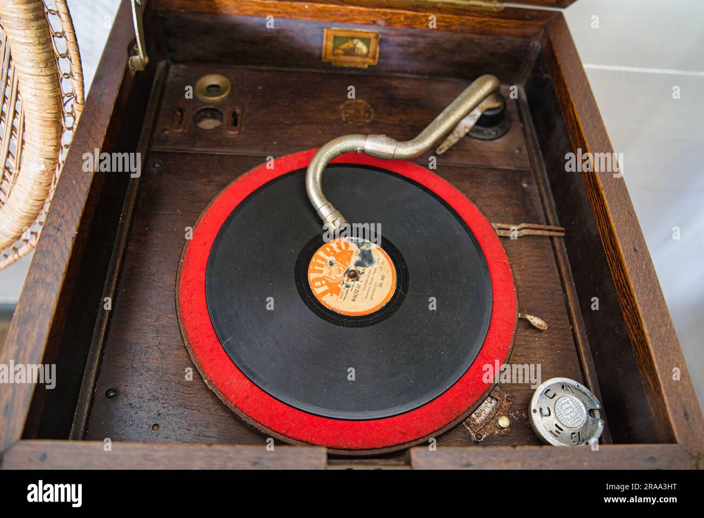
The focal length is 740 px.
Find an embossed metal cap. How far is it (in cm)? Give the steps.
Position in the image: (565, 413)
Opposite edges: (534, 393), (600, 435)
Apparent size = sqrt((600 - 534)**2 + (435 - 393)**2) = 78 px
True size ~ 6.5 cm
Depth = focal length * true size / apparent size = 740 * 6.5 / 78 = 61.7 cm
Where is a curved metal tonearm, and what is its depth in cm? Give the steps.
Position in the image: (391, 145)
Opposite edges: (308, 193), (499, 84)
Apparent size = sqrt((499 - 308)**2 + (193 - 84)**2) = 220 px
True size ~ 20.8 cm
Depth = focal length * true size / apparent size = 740 * 20.8 / 220 = 70.0 cm
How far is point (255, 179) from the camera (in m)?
0.72
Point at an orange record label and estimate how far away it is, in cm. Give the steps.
Position in the image: (352, 276)
Opposite edges: (308, 266), (395, 287)
Apparent size = sqrt((395 - 308)**2 + (287 - 266)**2) = 89 px
True size ~ 8.0 cm
Depth = focal length * true size / apparent size = 740 * 8.0 / 89 = 66.5 cm
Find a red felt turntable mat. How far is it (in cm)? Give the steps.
Position in the image: (306, 421)
Opposite edges: (180, 308), (512, 344)
Apparent size = sqrt((512 - 180)**2 + (344 - 308)**2) = 334 px
True size ~ 28.1 cm
Depth = focal length * true size / apparent size = 740 * 28.1 / 334 = 62.3 cm
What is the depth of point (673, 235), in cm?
101.2
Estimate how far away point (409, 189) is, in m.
0.72
